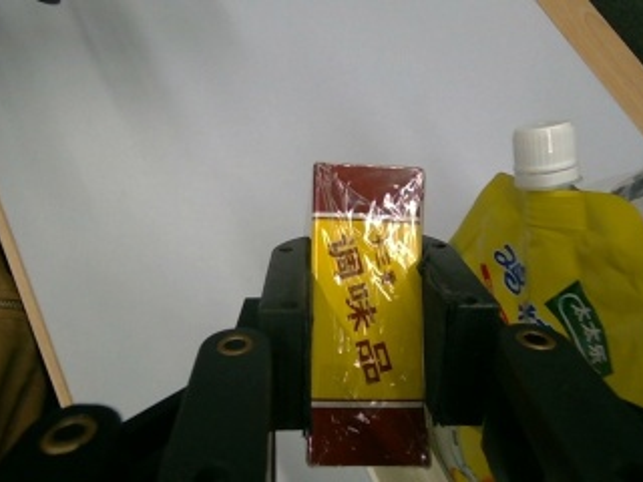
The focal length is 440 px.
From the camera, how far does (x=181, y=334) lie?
311 mm

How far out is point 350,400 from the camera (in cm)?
9.0

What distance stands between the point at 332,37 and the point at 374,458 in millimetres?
383

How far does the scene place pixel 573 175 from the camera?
14.8 centimetres

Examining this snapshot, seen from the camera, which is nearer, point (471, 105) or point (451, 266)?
point (451, 266)

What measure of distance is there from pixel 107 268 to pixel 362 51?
0.928 feet

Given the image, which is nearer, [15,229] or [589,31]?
[15,229]

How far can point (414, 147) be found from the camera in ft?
1.211

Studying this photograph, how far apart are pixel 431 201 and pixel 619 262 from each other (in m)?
0.226

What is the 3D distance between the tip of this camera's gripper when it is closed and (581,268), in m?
0.087

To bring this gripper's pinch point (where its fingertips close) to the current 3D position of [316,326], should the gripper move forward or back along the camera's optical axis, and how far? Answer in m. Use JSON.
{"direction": "back", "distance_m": 0.020}

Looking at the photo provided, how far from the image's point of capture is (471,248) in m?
0.222

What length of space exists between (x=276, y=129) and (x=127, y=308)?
18.1cm

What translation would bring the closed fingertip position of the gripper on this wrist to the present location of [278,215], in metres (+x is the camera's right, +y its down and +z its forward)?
(-0.042, -0.026, 0.230)

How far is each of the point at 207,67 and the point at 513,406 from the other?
0.379m

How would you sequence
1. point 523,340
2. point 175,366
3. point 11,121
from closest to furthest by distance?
point 523,340, point 175,366, point 11,121

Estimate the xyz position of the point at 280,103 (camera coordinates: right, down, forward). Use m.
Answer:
(-0.035, -0.117, 0.372)

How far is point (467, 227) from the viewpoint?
22.1cm

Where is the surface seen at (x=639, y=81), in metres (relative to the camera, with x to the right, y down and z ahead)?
(0.310, -0.156, 0.422)

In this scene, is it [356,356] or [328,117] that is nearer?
[356,356]

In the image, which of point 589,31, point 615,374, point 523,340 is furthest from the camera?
point 589,31

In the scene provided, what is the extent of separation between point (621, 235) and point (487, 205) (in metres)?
0.072

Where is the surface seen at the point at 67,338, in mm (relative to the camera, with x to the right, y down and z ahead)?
(-178, 68, 304)

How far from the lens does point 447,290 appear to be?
7.9cm

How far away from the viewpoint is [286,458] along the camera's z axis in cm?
29.1

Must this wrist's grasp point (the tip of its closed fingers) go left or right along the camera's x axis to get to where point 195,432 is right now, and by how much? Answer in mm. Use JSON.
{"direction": "left", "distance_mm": 24}

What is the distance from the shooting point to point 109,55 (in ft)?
1.219
